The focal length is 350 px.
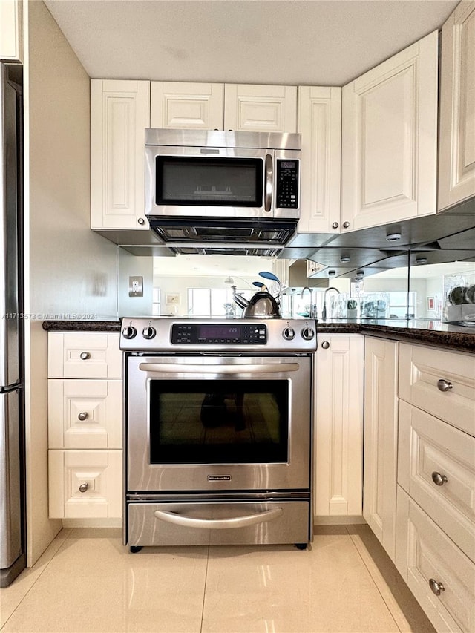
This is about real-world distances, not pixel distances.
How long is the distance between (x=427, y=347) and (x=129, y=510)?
4.01 ft

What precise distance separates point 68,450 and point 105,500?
0.84 ft

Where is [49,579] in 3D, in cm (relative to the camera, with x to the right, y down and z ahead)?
(-67, 93, 123)

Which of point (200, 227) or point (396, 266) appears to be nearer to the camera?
point (200, 227)

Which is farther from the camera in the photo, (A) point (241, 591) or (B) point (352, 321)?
(B) point (352, 321)

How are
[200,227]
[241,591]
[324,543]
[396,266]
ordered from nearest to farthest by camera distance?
1. [241,591]
2. [324,543]
3. [200,227]
4. [396,266]

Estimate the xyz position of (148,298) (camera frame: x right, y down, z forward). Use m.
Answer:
(-0.54, -0.11, 2.11)

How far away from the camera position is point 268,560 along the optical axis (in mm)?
1327

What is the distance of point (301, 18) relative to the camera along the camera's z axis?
1.34 m

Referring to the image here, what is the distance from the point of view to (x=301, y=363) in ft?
4.48

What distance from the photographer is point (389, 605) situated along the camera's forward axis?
112cm

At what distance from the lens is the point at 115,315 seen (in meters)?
2.10

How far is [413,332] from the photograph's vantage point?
102cm

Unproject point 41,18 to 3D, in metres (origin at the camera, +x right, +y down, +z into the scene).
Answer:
(-0.73, -1.11, 1.29)

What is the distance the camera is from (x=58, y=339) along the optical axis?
1.38 meters

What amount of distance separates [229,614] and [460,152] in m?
1.78

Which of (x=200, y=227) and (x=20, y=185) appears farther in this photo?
(x=200, y=227)

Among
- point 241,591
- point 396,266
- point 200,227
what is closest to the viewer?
point 241,591

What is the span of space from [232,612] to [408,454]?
2.45ft

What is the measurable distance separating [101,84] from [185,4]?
0.62 metres

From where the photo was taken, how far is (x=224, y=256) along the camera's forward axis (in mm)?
2102

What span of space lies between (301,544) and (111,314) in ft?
4.98

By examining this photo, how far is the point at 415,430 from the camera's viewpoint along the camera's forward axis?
41.1 inches
